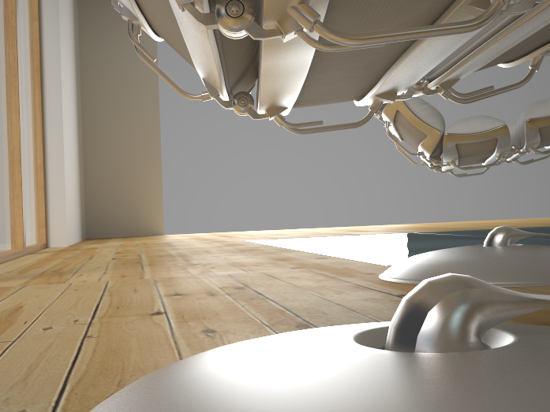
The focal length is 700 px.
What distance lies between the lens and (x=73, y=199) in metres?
5.31

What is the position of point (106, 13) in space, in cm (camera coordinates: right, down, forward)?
(-163, -187, 676)

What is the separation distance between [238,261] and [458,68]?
188cm

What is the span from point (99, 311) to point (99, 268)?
117 centimetres

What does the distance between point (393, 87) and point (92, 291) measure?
115 centimetres

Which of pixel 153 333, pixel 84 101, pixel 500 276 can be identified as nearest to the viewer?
pixel 153 333

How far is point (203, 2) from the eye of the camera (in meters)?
0.35

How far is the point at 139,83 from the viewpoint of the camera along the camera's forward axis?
22.3 ft

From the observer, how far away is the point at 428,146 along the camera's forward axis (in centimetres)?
141

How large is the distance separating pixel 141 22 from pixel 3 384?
380 mm

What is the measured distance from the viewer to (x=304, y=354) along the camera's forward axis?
0.47 m

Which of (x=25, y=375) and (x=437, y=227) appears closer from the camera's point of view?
(x=25, y=375)

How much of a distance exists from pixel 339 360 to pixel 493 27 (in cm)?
25

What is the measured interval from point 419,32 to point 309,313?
0.82m

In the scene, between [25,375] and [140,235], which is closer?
[25,375]

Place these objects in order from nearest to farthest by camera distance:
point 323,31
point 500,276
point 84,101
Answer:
point 323,31, point 500,276, point 84,101

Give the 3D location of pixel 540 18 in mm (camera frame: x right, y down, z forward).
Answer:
(162, -115, 427)

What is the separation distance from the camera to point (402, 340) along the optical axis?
48 centimetres

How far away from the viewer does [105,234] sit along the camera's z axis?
672 centimetres

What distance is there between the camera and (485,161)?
1662 millimetres

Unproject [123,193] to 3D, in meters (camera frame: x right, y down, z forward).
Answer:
(-1.47, -0.12, 6.76)

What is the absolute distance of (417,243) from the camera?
3.21 meters

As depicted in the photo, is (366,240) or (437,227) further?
(437,227)
